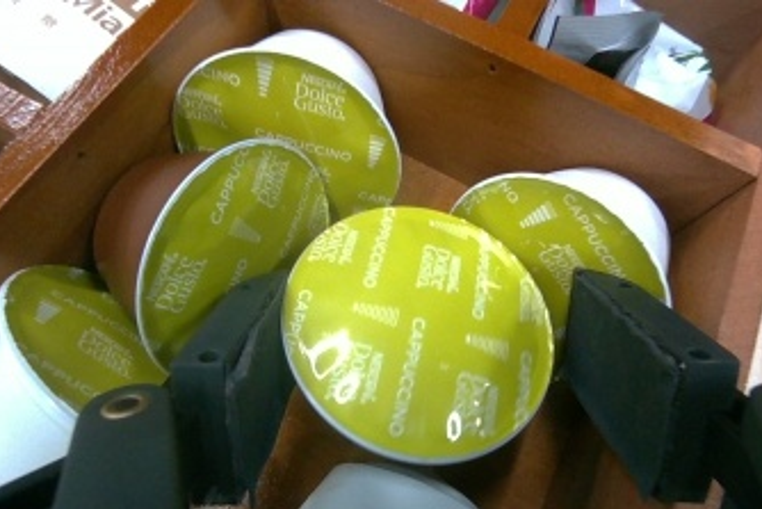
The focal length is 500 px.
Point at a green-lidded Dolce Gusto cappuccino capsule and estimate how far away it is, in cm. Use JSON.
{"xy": [418, 325], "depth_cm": 7.9}
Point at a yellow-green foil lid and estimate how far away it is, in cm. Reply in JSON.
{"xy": [242, 215], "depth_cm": 9.6}
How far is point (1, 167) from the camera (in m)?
0.08
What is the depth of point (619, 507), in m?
0.09
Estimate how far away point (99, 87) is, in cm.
9.2
